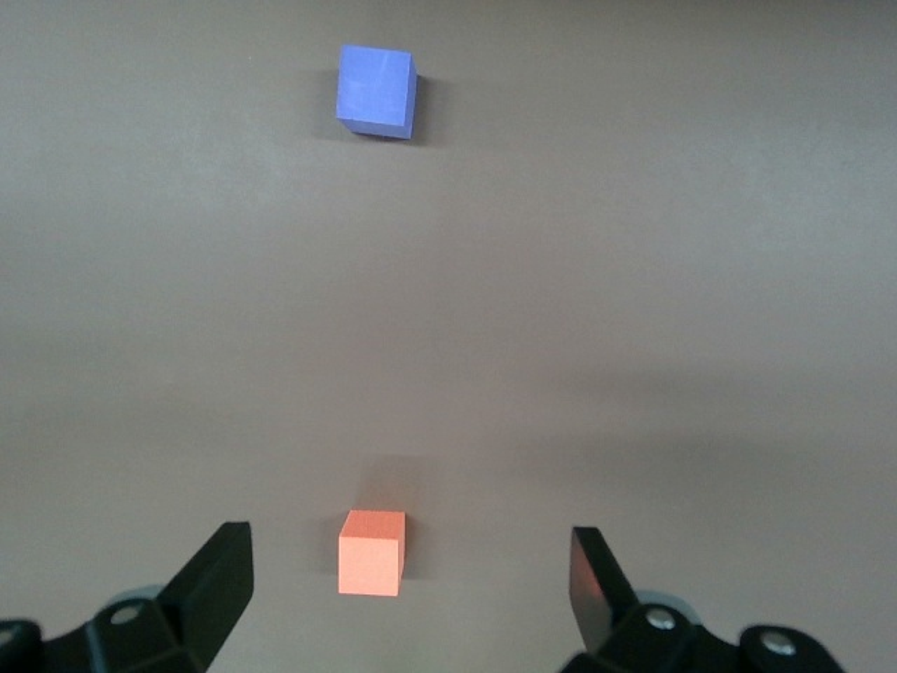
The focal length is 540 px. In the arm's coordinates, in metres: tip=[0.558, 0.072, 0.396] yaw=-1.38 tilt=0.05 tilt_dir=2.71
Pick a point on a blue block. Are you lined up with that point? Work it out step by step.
Blue block: pixel (379, 77)
Where the gripper would land: (447, 338)
Gap right in the image ≈ -0.053 m
Gap up in the image ≈ 0.231 m
Image right, in the arm's axes = (cos(yaw), sin(yaw)) = (cos(-1.38), sin(-1.38)) = (0.190, -0.982)
Image up, in the arm's axes = (-sin(yaw), cos(yaw)) = (0.982, 0.190)
Move = gap right * image right + gap up * image up = -0.053 * (0.190, -0.982) + 0.231 * (0.982, 0.190) = (0.217, 0.096) m
Goal = tip + move = (0.558, 0.072) + (0.217, 0.096) = (0.775, 0.168) m
Distance to move = sqrt(0.217^2 + 0.096^2) = 0.237 m
Lined up (within 0.02 m)? 0.237 >= 0.02, so no
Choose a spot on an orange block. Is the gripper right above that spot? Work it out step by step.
Orange block: pixel (372, 536)
Where the gripper would land: (447, 338)
Gap right in the image ≈ -0.076 m
Gap up in the image ≈ -0.190 m
Image right, in the arm's axes = (cos(yaw), sin(yaw)) = (cos(-1.38), sin(-1.38)) = (0.190, -0.982)
Image up, in the arm's axes = (-sin(yaw), cos(yaw)) = (0.982, 0.190)
Move = gap right * image right + gap up * image up = -0.076 * (0.190, -0.982) + (-0.190) * (0.982, 0.190) = (-0.201, 0.039) m
Goal = tip + move = (0.558, 0.072) + (-0.201, 0.039) = (0.357, 0.111) m
Distance to move = sqrt((-0.201)^2 + 0.039^2) = 0.205 m
Lined up (within 0.02 m)? 0.205 >= 0.02, so no
